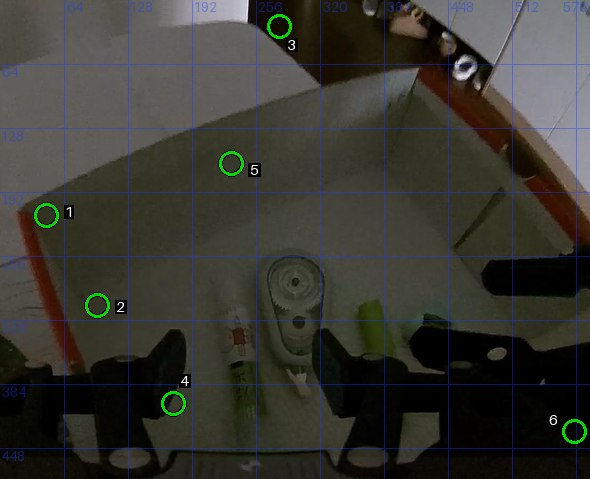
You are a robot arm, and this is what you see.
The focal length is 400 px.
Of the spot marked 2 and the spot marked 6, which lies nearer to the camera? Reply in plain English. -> I'd say the spot marked 6.
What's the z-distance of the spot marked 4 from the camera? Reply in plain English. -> 0.227 meters or so.
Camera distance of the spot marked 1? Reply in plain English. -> 0.179 meters or so.
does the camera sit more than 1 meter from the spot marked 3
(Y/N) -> Y
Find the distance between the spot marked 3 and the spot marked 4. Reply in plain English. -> It's about 2.126 meters.
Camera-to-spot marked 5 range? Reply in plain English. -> Estimated at 0.243 meters.
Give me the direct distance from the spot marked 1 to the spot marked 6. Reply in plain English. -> Straight line: 0.224 meters.
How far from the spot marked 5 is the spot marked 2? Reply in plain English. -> About 0.132 meters, straight-line.
